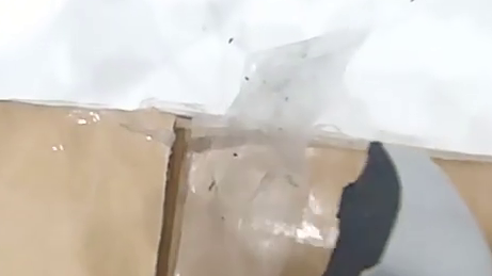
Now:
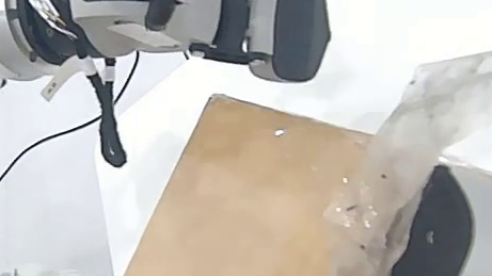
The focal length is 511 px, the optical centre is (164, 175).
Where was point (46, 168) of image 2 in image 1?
out of view
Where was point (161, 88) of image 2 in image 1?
out of view
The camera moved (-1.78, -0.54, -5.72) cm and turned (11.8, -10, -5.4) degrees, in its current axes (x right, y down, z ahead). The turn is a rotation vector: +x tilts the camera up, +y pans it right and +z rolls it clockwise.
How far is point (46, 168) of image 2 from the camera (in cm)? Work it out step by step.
In image 1: out of view, so can't triangulate
Depth: about 169.0 cm
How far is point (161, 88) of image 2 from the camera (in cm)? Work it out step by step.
In image 1: out of view, so can't triangulate
Depth: about 56.5 cm
